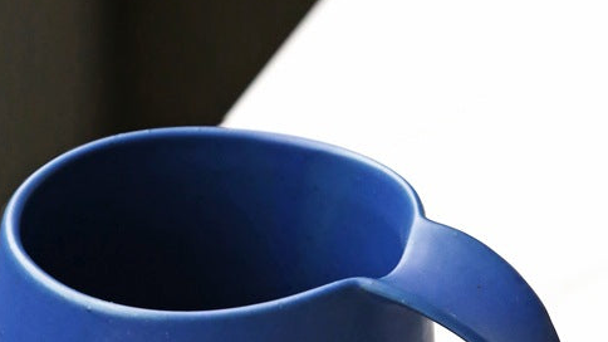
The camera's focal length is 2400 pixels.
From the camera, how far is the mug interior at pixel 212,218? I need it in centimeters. 52.5 cm
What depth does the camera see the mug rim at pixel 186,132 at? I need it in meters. 0.515 m
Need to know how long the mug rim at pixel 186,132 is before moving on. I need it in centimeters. 8.5 cm
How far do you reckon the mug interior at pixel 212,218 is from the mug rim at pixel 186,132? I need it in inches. 0.8 in
